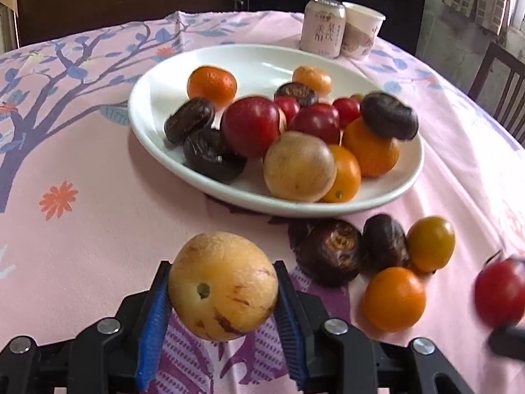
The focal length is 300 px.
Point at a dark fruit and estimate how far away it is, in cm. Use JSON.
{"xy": [194, 115], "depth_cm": 20.1}
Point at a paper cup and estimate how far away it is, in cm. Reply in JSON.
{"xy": [362, 27], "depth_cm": 36.9}
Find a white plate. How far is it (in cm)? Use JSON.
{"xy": [259, 67], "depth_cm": 32.3}
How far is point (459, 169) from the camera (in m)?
0.239
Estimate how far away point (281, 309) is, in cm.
9.5
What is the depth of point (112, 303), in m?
0.151
